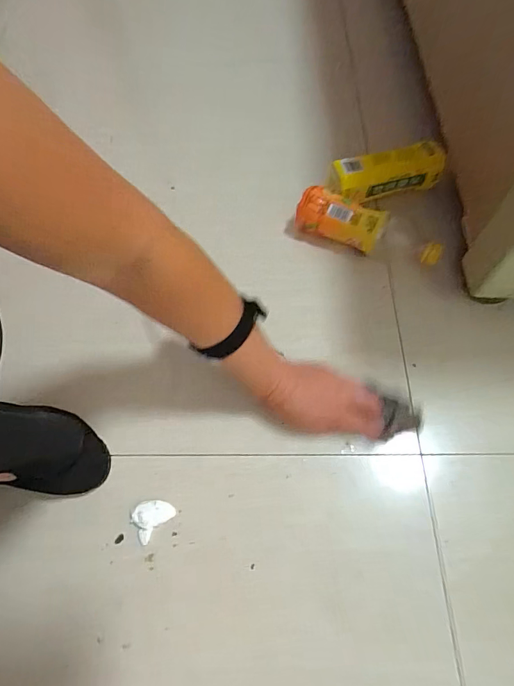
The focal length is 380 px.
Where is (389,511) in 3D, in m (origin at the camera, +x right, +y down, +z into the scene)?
(0.146, 0.185, 0.420)

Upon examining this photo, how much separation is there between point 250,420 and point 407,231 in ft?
1.132

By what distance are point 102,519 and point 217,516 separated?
0.424 ft

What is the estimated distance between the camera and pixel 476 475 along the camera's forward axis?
431 millimetres

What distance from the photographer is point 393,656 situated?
1.196 ft

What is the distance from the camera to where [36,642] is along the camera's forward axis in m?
0.390

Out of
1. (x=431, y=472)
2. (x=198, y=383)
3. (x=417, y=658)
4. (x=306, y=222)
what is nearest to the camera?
(x=417, y=658)

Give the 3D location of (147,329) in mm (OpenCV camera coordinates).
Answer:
(-154, -19, 534)

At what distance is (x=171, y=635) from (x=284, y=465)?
0.656 feet

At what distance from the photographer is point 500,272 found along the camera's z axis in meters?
0.425

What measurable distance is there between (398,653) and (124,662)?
0.873ft

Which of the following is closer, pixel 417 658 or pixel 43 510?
pixel 417 658

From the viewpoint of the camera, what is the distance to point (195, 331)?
338mm

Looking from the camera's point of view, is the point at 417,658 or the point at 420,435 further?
the point at 420,435

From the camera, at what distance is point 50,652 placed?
0.386m

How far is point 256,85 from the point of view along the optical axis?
0.746 m

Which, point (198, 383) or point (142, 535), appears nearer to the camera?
point (142, 535)

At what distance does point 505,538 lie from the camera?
1.320 feet

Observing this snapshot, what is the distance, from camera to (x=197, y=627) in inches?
15.10

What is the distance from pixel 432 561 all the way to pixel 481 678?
9.8 cm

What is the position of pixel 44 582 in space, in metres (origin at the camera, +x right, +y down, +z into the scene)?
(-0.228, 0.257, 0.410)

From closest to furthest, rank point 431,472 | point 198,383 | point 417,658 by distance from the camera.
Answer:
point 417,658 < point 431,472 < point 198,383

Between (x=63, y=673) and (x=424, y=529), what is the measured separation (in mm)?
393
